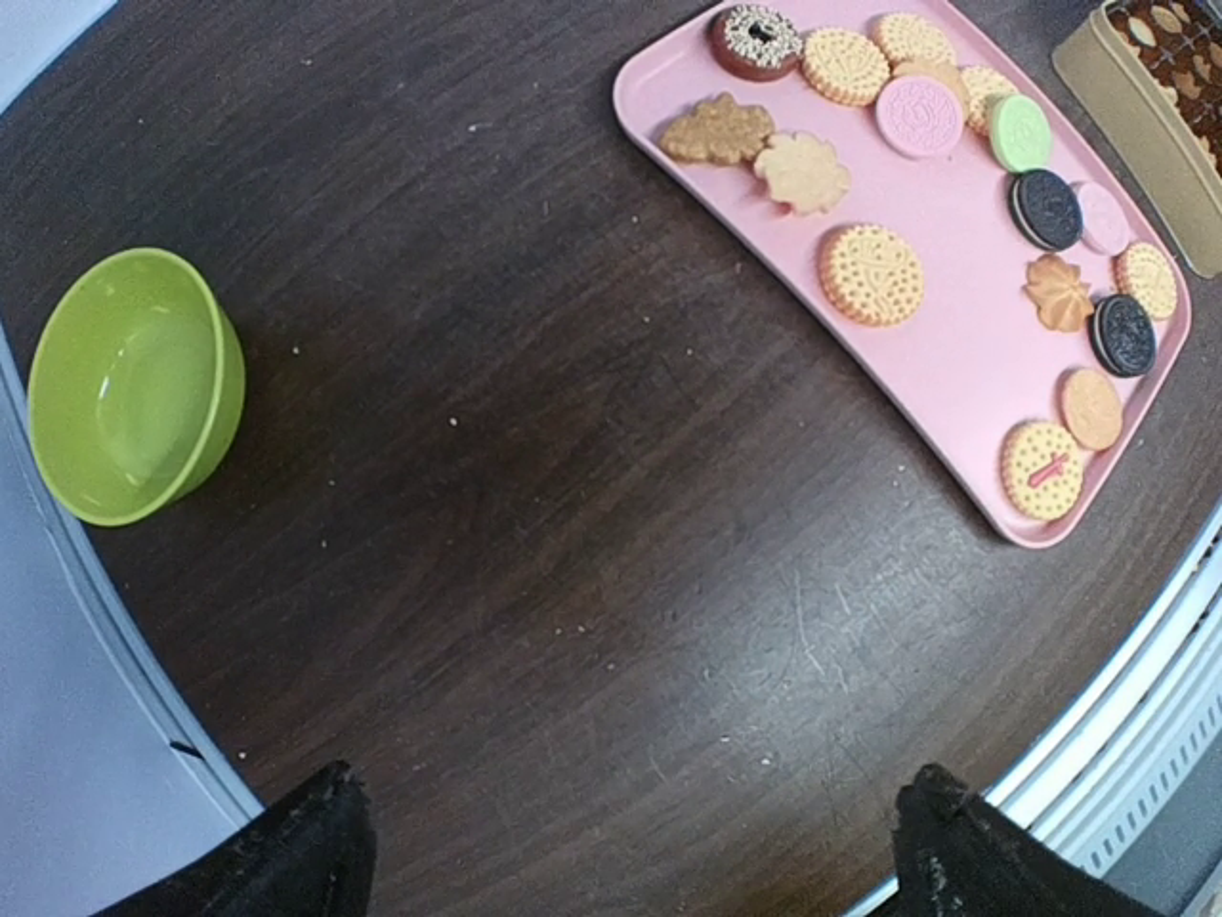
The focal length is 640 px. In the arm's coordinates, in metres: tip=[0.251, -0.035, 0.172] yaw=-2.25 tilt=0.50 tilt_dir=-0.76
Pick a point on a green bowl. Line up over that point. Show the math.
Green bowl: pixel (138, 377)
Where the gripper would land: (618, 636)
Gap right in the picture ≈ -0.225 m
Gap up in the picture ≈ 0.110 m
Picture right, in the arm's axes = (cos(yaw), sin(yaw)) = (cos(-2.25), sin(-2.25)) = (-0.628, -0.778)
Picture up, in the arm's axes = (-sin(yaw), cos(yaw)) = (0.778, -0.628)
Move = gap right × picture right + gap up × picture up = -0.225 × (-0.628, -0.778) + 0.110 × (0.778, -0.628) = (0.227, 0.106) m
New position = tip + move = (0.251, -0.035) + (0.227, 0.106) = (0.478, 0.071) m
Length of the move = √(0.227² + 0.106²) = 0.251 m
Lined up before moving (within 0.02 m)? 0.251 ≥ 0.02, so no
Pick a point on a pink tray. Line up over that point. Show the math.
Pink tray: pixel (974, 367)
Where the gripper would land: (618, 636)
Gap right in the picture ≈ 0.168 m
Gap up in the picture ≈ 0.119 m
Picture right, in the arm's axes = (cos(yaw), sin(yaw)) = (cos(-2.25), sin(-2.25)) = (-0.628, -0.778)
Picture up, in the arm's axes = (-sin(yaw), cos(yaw)) = (0.778, -0.628)
Move = gap right × picture right + gap up × picture up = 0.168 × (-0.628, -0.778) + 0.119 × (0.778, -0.628) = (-0.013, -0.205) m
New position = tip + move = (0.251, -0.035) + (-0.013, -0.205) = (0.238, -0.240) m
Length of the move = √((-0.013)² + (-0.205)²) = 0.205 m
Lined up before moving (within 0.02 m)? 0.205 ≥ 0.02, so no
